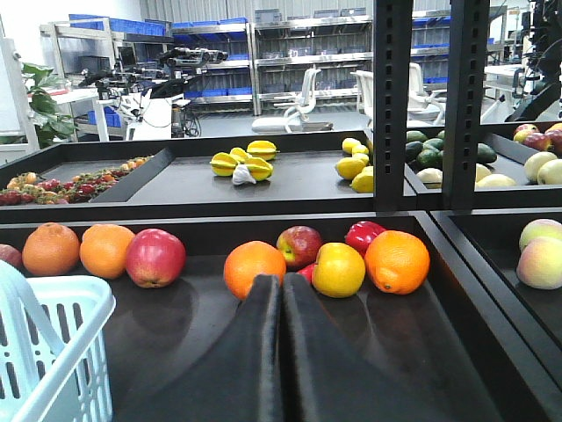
Question: For my lab report, what is the width of the orange @ (397, 257)?
Answer: 9.3 cm

Question: For my lab report, what is the width of the dark red apple @ (154, 261)?
Answer: 9.3 cm

Question: Which one's nearer, the basket @ (54, 378) or the orange @ (397, 257)?
Answer: the basket

Question: How far is the orange @ (397, 257) located from the basket @ (54, 378)?
Answer: 45.9 cm

